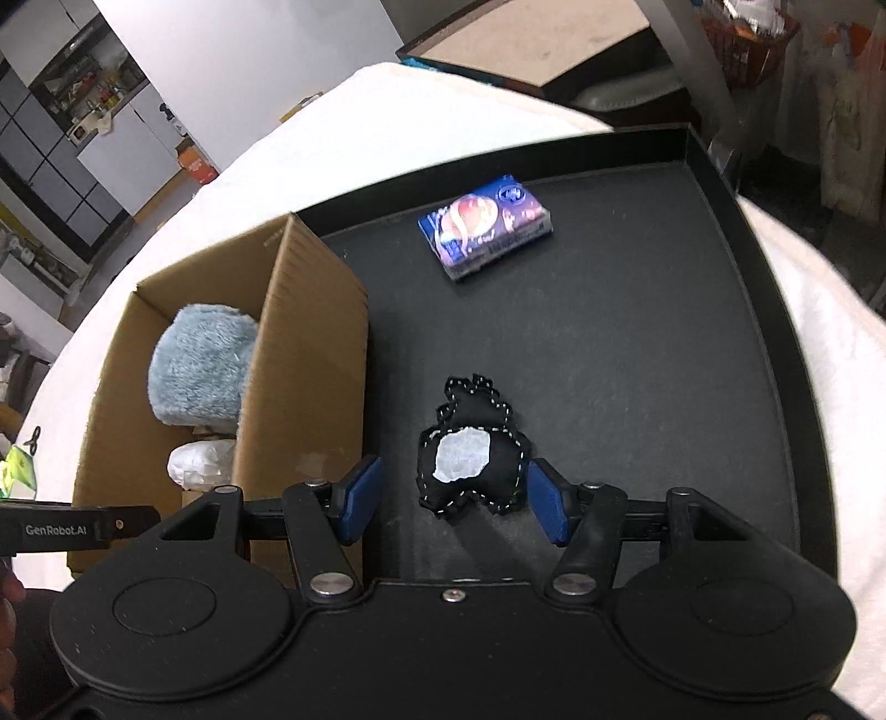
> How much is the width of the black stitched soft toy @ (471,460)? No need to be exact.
5 cm
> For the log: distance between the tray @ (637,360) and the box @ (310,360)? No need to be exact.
16 cm
